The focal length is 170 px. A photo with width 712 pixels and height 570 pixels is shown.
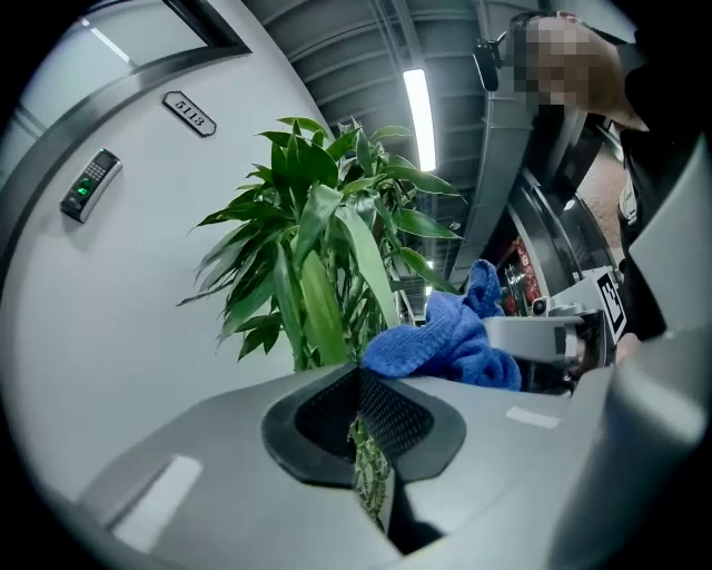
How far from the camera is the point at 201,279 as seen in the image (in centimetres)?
40.1

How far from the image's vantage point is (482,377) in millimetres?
73

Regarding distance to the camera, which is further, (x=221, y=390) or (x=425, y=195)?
(x=425, y=195)

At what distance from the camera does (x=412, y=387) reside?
0.238 ft

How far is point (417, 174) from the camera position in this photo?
9.60 inches

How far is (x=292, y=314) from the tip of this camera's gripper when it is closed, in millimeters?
113

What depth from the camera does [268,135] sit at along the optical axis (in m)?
0.23

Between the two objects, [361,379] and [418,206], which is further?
[418,206]

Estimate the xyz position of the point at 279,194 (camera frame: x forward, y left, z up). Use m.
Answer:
(0.380, 0.193, 0.220)

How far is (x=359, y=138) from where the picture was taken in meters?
0.35

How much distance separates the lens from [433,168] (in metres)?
1.77

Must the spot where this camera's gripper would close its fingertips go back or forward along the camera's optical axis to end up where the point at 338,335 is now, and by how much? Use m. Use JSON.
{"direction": "forward", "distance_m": 0.054}

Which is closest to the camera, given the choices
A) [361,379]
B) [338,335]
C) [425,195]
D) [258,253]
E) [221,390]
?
[361,379]

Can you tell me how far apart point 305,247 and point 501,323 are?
0.593ft

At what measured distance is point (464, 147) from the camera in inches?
65.40

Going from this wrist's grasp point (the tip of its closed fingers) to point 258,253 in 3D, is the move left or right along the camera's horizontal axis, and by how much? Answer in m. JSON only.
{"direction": "left", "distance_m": 0.154}

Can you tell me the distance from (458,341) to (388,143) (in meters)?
2.49

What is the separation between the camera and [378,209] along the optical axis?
276 millimetres

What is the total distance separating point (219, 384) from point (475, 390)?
635 mm

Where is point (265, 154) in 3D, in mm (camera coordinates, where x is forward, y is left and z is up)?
(682, 464, 651)

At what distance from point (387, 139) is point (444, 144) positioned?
758 mm

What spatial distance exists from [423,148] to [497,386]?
2.26 meters

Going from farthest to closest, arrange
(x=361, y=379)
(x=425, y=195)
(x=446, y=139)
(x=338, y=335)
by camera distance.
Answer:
(x=425, y=195)
(x=446, y=139)
(x=338, y=335)
(x=361, y=379)

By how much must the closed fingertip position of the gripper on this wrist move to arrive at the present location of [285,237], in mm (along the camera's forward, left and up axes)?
(106, 104, 112)

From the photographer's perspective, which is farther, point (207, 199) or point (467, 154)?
point (467, 154)

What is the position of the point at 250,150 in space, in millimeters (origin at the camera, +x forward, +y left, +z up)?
(592, 489, 607)

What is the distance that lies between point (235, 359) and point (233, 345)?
0.05m
